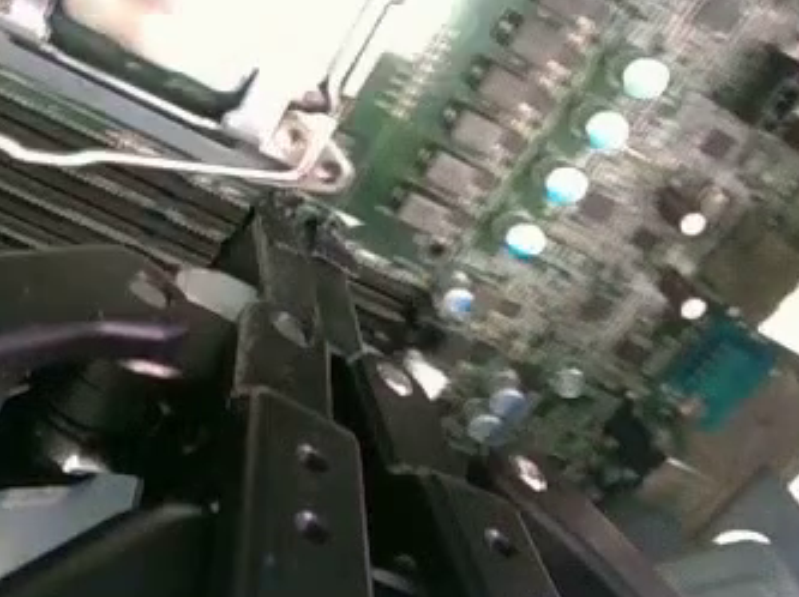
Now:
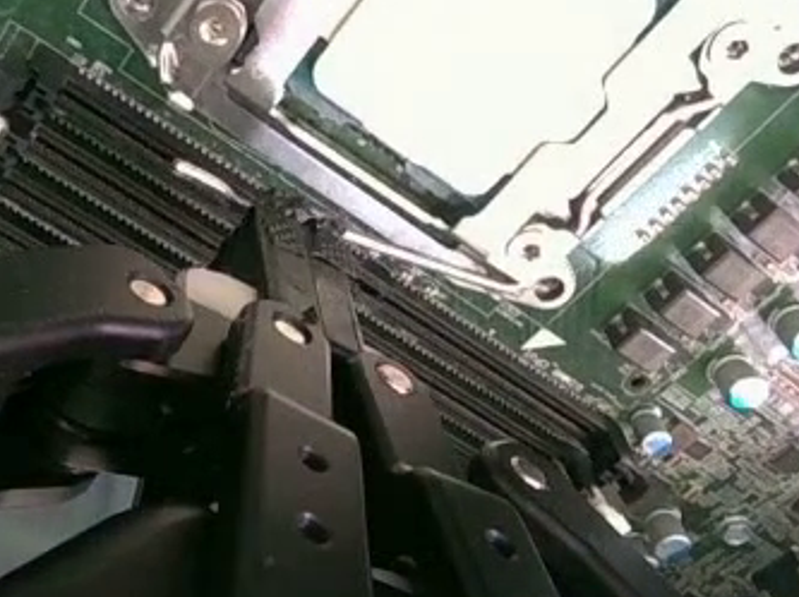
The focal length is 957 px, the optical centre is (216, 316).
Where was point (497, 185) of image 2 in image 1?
[249, 80]
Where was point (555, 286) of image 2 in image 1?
[333, 169]
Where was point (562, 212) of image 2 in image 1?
[316, 97]
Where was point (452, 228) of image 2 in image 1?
[221, 126]
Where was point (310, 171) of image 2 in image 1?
[91, 94]
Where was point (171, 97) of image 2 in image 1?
out of view
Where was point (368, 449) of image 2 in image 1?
on the gripper
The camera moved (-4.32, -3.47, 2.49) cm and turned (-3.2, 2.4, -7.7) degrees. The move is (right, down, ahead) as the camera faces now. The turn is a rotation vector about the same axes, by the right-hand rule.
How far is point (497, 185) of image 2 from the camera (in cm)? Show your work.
In image 1: (249, 80)
Lens distortion: small
Without the rotation = (249, 80) rotated by (3.2, -2.4, 7.7) degrees = (245, 27)
Shift in x = 245 - 497 = -252 px
Pixels from centre = 245 - 216 = 29 px
Depth = (focal length * move right - pixels from centre * move ahead) / shift = (957 * (-4.32) - 29 * 2.49) / (-252) = (-4134.24 - 72.21) / (-252) = -4206.45 / (-252) = 16.7 cm
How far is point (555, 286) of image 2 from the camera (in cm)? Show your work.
In image 1: (333, 169)
Lens distortion: small
Without the rotation = (333, 169) rotated by (3.2, -2.4, 7.7) degrees = (316, 129)
Shift in x = 316 - 555 = -239 px
Pixels from centre = 316 - 216 = 100 px
Depth = (focal length * move right - pixels from centre * move ahead) / shift = (957 * (-4.32) - 100 * 2.49) / (-239) = (-4134.24 - 249) / (-239) = -4383.24 / (-239) = 18.3 cm
